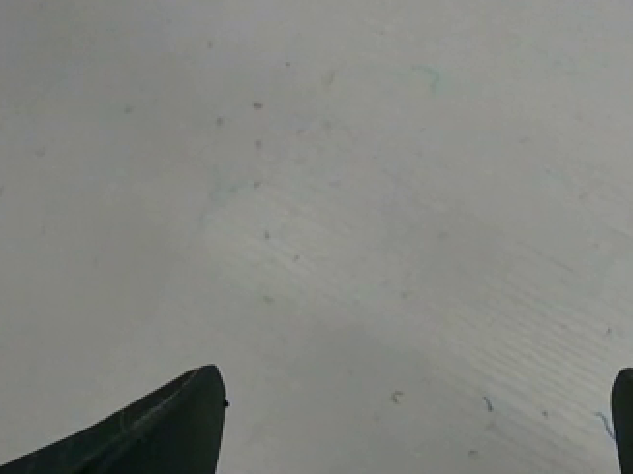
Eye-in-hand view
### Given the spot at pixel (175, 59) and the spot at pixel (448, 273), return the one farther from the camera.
spot at pixel (175, 59)

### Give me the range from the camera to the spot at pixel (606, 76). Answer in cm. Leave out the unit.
27.9

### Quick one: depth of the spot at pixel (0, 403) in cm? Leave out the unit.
28.1

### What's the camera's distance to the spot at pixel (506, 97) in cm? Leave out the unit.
28.3

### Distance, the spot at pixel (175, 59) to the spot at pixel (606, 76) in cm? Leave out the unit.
16.6

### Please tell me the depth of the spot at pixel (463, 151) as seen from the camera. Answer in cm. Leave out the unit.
27.9

